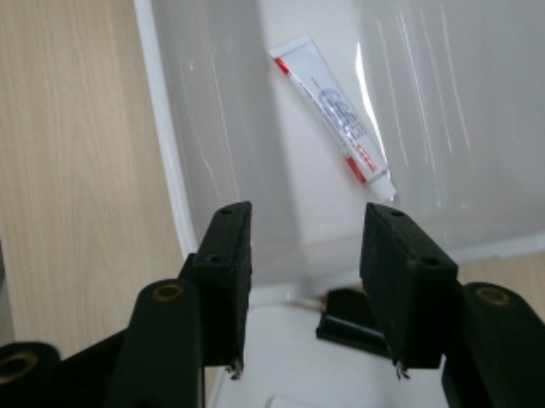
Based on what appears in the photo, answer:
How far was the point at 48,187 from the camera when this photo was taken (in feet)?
0.919

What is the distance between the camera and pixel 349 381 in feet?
0.906

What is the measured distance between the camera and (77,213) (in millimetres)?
280

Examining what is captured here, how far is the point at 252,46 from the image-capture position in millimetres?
284

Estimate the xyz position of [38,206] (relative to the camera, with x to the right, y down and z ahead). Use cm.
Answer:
(-17.9, 0.2, 28.0)

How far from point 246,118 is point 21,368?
0.807 ft

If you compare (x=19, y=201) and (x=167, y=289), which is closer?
(x=167, y=289)

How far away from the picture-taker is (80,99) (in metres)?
0.284

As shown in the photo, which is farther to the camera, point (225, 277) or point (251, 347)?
point (251, 347)

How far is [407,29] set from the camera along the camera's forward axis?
286mm

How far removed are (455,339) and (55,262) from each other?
0.288 metres

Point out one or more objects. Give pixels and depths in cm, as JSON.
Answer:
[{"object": "black latch", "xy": [348, 323], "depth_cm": 25.1}]

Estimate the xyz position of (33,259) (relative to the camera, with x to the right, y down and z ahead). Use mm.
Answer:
(-181, 42, 278)

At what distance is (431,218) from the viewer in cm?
27.9

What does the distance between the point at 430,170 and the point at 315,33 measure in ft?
0.452

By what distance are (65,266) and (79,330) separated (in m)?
0.050

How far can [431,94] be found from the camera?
284 mm
